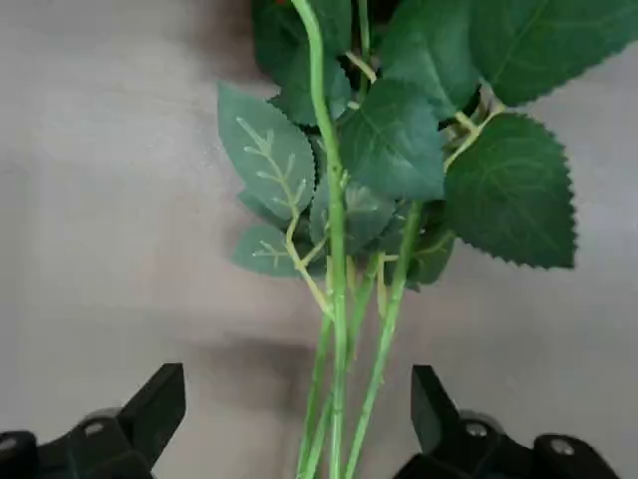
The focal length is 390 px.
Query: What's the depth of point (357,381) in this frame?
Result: about 20.0 cm
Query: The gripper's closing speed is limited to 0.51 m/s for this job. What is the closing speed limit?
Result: The closing speed limit is 0.51 m/s.
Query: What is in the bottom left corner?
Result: It is a black gripper finger.
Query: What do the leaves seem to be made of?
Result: They look like artificial leaves made of fabric with plastic veins.
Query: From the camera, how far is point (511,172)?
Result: about 9.0 cm
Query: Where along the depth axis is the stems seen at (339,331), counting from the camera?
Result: about 15.5 cm
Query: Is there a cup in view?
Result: No, there is no cup in view.
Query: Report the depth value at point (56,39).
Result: about 17.9 cm
